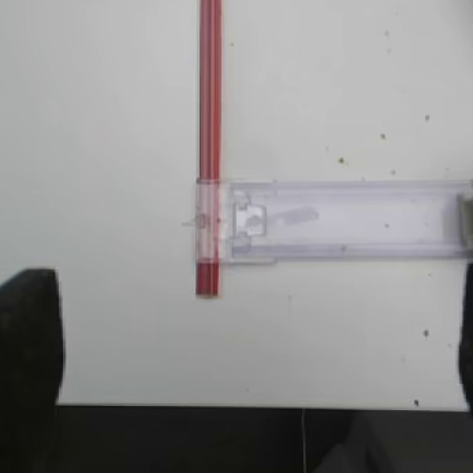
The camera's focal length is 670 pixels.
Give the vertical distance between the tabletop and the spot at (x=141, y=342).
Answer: 0.000 m
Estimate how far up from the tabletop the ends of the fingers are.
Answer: 0.189 m
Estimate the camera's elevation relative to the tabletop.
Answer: 0.312 m
